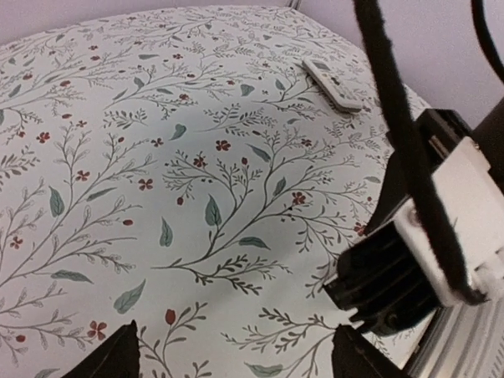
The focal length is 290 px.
<question>In the approach direction, what's the distance between the fingertips and the small remote? Answer in millimetres. Number only.</question>
<answer>387</answer>
<question>left or right of the jaws: the small remote</question>
<answer>right</answer>
